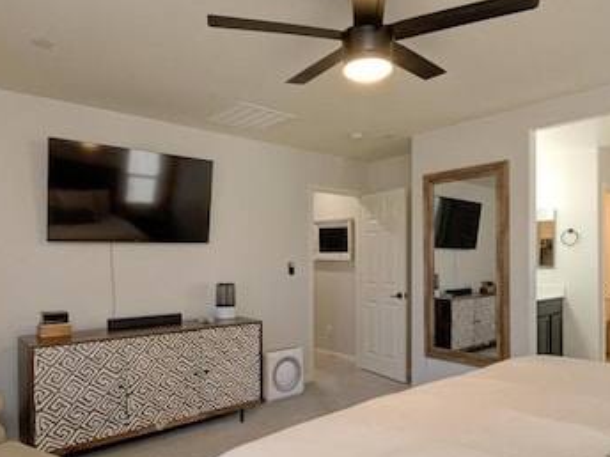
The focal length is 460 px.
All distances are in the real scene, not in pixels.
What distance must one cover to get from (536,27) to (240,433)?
3.28 meters

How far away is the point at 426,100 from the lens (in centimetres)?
351

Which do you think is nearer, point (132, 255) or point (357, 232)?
point (132, 255)

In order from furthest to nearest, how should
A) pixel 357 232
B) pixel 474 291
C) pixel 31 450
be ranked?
pixel 357 232 → pixel 474 291 → pixel 31 450

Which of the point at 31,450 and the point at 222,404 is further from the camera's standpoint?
the point at 222,404

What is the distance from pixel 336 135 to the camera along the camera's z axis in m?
4.51

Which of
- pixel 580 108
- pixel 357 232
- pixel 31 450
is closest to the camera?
pixel 31 450

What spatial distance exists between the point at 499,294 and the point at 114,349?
2.98 meters

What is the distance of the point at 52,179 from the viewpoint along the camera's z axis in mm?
3361

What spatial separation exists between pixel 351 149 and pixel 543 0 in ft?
9.94

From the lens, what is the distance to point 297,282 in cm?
499

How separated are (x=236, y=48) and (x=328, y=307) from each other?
4.21 m

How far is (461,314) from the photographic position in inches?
162

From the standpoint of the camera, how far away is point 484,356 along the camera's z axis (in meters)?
3.89

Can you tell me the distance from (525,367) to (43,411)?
2.77 m

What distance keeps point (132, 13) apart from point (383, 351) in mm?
4059

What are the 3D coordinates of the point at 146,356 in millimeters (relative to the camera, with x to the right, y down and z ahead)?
(-1111, 913, 3274)

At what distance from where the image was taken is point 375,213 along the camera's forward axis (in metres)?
5.32

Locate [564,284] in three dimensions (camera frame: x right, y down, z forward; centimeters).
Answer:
(290, 63, 506)

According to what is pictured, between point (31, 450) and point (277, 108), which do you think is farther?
point (277, 108)

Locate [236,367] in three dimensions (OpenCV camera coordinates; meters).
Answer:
(-0.55, 1.14, 3.74)

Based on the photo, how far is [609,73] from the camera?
9.83 feet

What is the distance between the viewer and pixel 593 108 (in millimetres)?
3290
